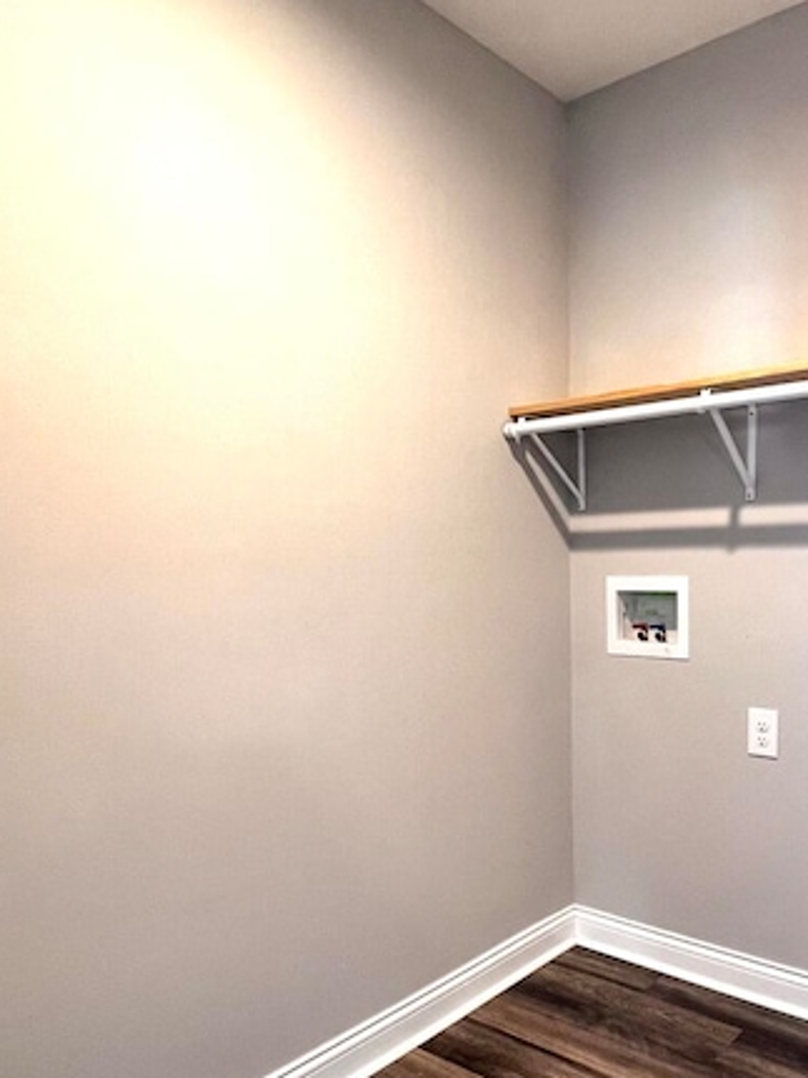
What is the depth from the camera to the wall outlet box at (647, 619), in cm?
235.4
